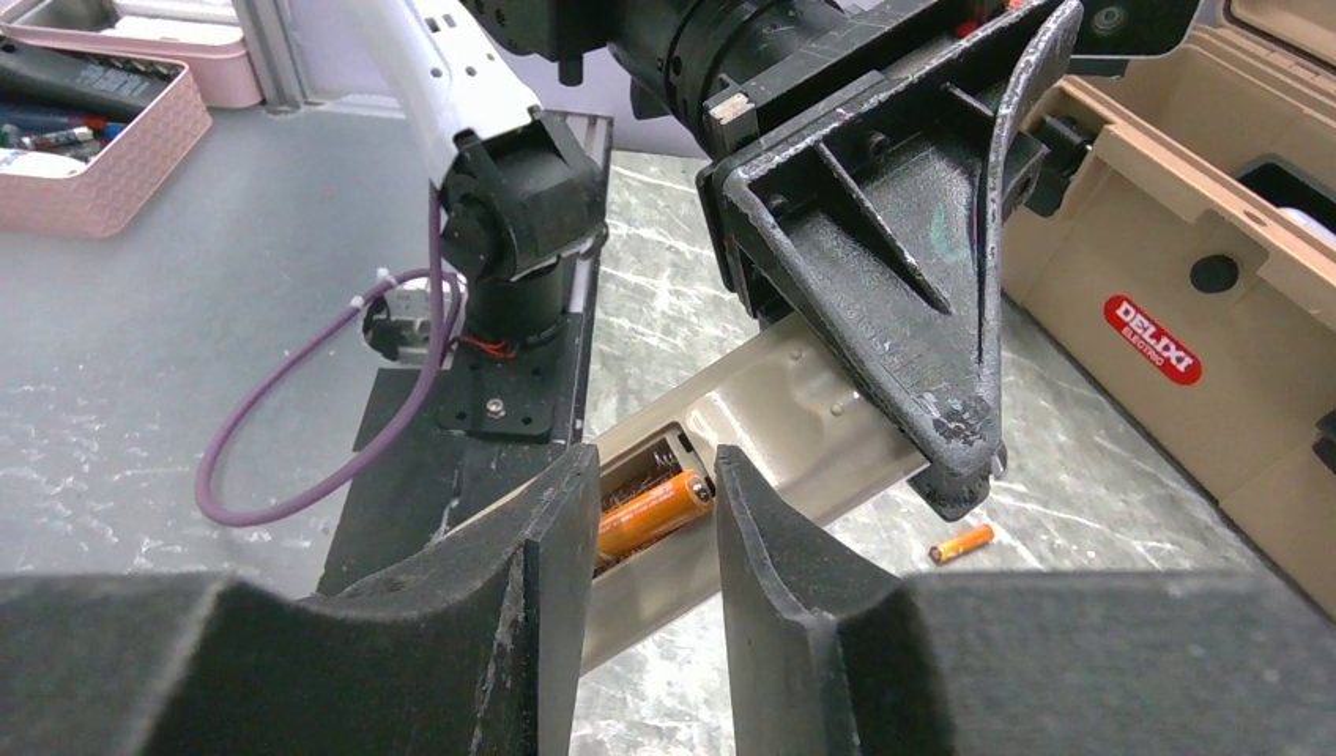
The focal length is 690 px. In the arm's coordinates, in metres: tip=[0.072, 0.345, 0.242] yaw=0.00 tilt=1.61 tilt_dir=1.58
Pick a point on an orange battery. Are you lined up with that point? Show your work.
Orange battery: pixel (976, 536)
Spot straight below the gripper: (650, 481)
Gap right in the picture ≈ 0.216 m
Gap up in the picture ≈ 0.122 m, ignoring height (the point only appears below the landing spot because of the viewpoint)
Picture right, in the arm's axes = (cos(yaw), sin(yaw)) = (cos(0.00), sin(0.00)) = (1.000, 0.000)
Picture up, in the arm's axes = (-sin(yaw), cos(yaw)) = (0.000, 1.000)
Move = gap right × picture right + gap up × picture up = 0.216 × (1.000, 0.000) + 0.122 × (0.000, 1.000) = (0.216, 0.122) m
Target = tip + move = (0.072, 0.345) + (0.216, 0.122) = (0.288, 0.467) m
Distance to move = √(0.216² + 0.122²) = 0.248 m
Lined up (within 0.02 m)? 0.248 ≥ 0.02, so no
